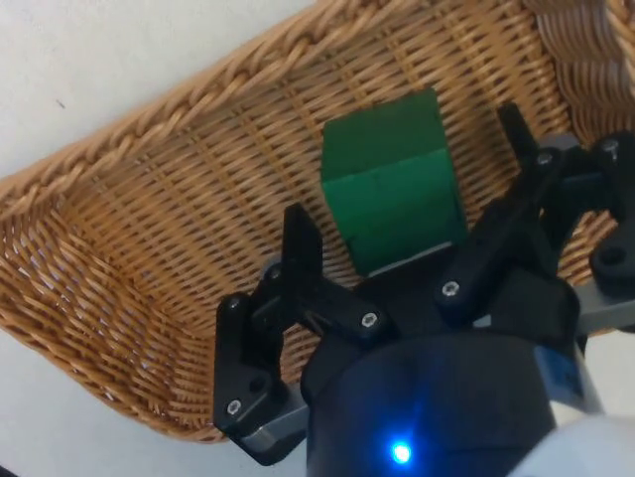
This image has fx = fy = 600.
What's the depth of the spot at pixel <193, 194> in this frame, in inches? A rough figure will do.
Answer: around 12 in
I need the actual distance from the green block at <392, 190> to the basket floor at <180, 258>, not the on-screen one. [inches] A rough figure will do.
Answer: around 6 in
Estimate depth: the green block at <392, 190>. [inches] A rough figure will do.
Answer: around 9 in
